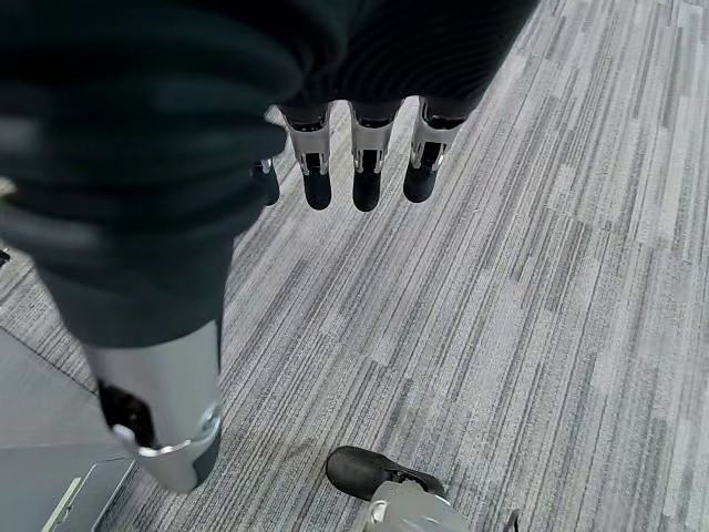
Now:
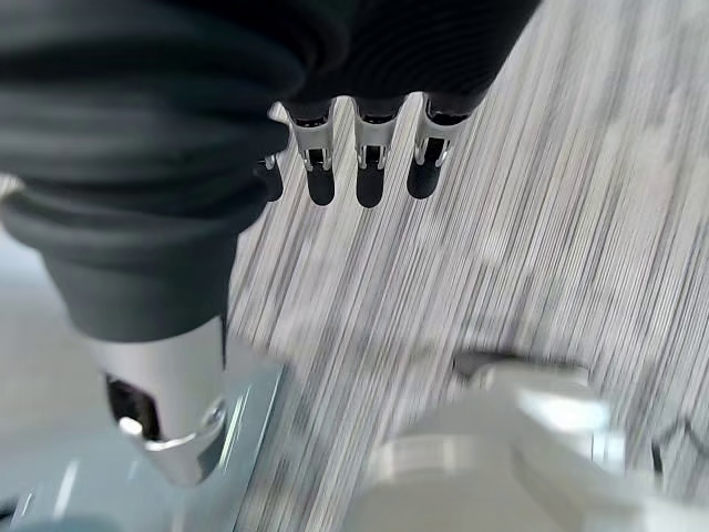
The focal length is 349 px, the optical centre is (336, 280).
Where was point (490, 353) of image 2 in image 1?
[365, 454]
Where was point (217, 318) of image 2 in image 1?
on the gripper
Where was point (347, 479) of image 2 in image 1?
out of view
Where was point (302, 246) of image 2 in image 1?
hidden
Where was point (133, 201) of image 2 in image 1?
on the gripper
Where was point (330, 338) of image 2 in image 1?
hidden
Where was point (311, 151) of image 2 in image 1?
on the gripper
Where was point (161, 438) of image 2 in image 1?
on the gripper
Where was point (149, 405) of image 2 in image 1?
on the gripper
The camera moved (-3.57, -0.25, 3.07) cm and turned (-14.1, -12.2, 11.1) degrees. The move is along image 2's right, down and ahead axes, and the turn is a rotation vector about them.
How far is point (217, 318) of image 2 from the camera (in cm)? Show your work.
Same point in image 1: it moves with the camera, so can't triangulate
Depth by eye ~ 7.7 cm
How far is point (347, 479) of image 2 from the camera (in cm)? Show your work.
Same point in image 1: out of view, so can't triangulate
Depth by eye ~ 59.1 cm
